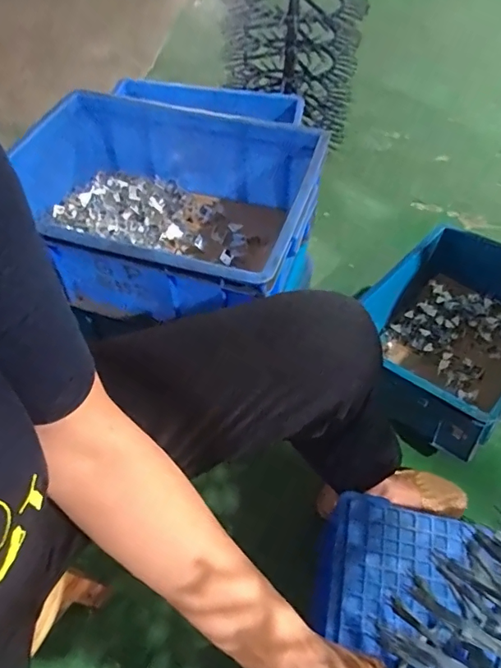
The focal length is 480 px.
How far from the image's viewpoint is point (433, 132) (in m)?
1.59

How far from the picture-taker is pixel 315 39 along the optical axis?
1.15 m

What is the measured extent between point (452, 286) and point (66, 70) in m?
1.78

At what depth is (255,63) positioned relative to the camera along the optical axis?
1251 mm

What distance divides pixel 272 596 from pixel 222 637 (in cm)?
4.7

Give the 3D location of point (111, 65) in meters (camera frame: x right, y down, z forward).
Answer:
(-0.557, -1.073, 1.951)

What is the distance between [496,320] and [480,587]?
1.903 feet

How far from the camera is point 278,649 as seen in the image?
34.6 centimetres

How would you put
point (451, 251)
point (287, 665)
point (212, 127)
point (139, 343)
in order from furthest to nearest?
point (451, 251) > point (212, 127) > point (139, 343) > point (287, 665)

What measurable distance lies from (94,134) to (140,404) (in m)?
0.53

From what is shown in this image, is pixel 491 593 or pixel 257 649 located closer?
pixel 257 649

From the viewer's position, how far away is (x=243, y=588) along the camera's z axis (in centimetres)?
35.8

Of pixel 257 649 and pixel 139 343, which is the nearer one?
pixel 257 649

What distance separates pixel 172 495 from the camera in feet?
1.23

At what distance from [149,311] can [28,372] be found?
0.38 m

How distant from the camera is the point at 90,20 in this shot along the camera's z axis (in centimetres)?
199.3

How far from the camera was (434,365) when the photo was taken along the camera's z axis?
3.127 feet

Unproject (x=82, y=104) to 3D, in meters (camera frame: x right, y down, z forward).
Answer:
(-0.263, -0.358, 0.761)

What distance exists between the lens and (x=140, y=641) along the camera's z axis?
2.197 feet

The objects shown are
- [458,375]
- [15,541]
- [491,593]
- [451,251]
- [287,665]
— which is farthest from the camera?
[451,251]

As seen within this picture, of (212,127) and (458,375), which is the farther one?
(458,375)

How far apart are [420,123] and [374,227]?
0.61 metres

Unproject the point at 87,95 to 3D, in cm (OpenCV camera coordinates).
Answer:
(-25.1, -36.5, 74.7)
